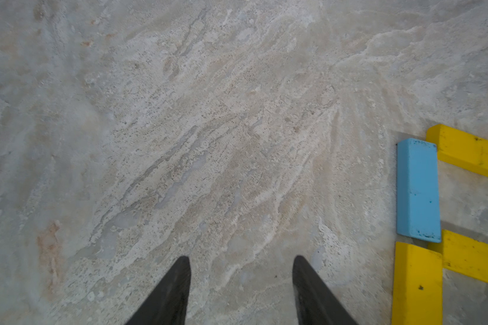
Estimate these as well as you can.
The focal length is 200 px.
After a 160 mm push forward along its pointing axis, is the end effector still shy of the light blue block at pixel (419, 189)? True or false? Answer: false
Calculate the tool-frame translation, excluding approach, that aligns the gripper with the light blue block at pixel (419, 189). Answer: right by 16.3 cm and down by 2.4 cm
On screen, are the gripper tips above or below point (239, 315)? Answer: above
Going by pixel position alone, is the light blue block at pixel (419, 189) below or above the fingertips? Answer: above
